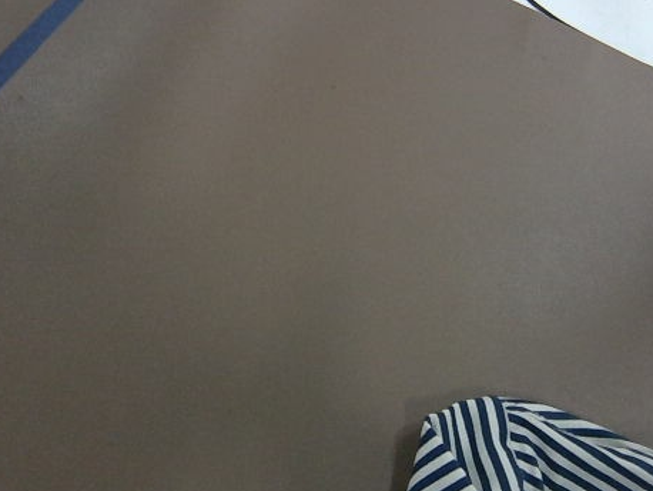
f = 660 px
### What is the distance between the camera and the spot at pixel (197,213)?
26.5 cm.

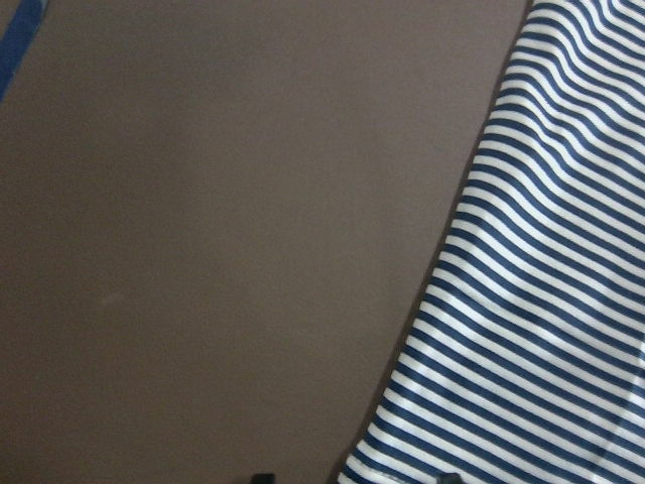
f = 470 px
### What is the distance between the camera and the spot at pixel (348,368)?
16.2 cm.

